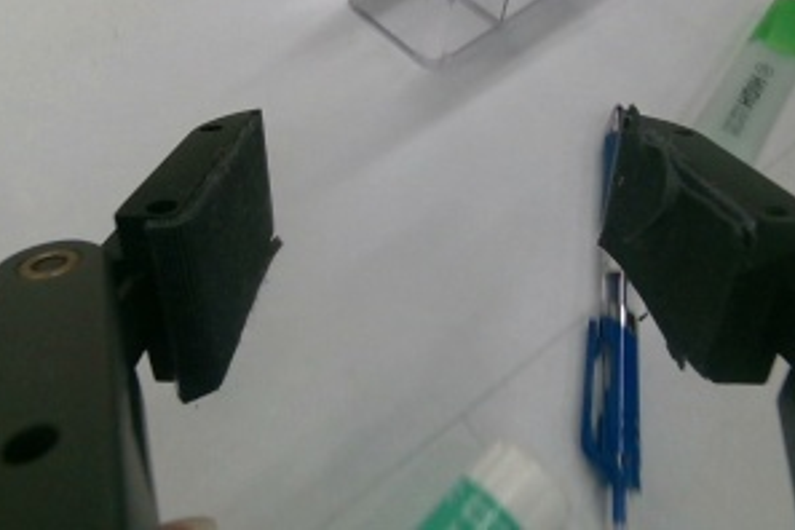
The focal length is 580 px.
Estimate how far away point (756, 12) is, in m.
0.273
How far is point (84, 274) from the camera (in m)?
0.073
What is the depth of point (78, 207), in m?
0.201
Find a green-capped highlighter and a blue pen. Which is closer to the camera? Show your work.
Green-capped highlighter: pixel (764, 76), depth: about 23.0 cm
Blue pen: pixel (614, 397), depth: about 17.0 cm
Compare the depths: 17.0 < 23.0
Closer to the camera: blue pen
